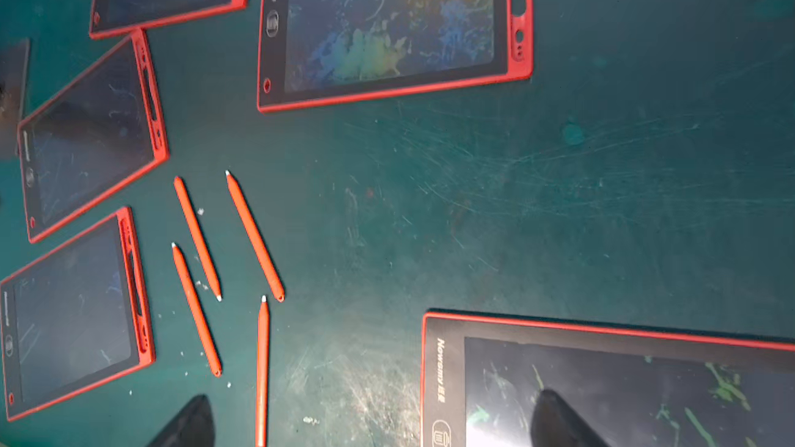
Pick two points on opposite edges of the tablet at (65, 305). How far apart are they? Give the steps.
True span ≈ 15.3 cm
Opposite edges: (45, 254), (97, 386)
Apparent span = √((97 − 45)² + (386 − 254)²) = 142 px
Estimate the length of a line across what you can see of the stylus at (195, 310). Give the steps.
True span ≈ 11.9 cm
Opposite edges: (173, 242), (218, 376)
Apparent span = √((218 − 173)² + (376 − 242)²) = 141 px
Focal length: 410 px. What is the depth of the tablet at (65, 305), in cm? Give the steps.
Distance from the camera = focal length × true span ÷ apparent span = 410 × 15.3 ÷ 142 = 44.2 cm
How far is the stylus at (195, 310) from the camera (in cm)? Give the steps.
Distance from the camera = focal length × true span ÷ apparent span = 410 × 11.9 ÷ 141 = 34.6 cm
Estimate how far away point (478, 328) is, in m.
0.27
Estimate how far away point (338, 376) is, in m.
0.30
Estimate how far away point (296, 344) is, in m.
0.32
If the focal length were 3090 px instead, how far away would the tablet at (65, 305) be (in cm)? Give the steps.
Distance from the camera = focal length × true span ÷ apparent span = 3090 × 15.3 ÷ 142 = 332.9 cm
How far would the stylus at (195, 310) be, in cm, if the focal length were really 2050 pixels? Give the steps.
Distance from the camera = focal length × true span ÷ apparent span = 2050 × 11.9 ÷ 141 = 173.0 cm
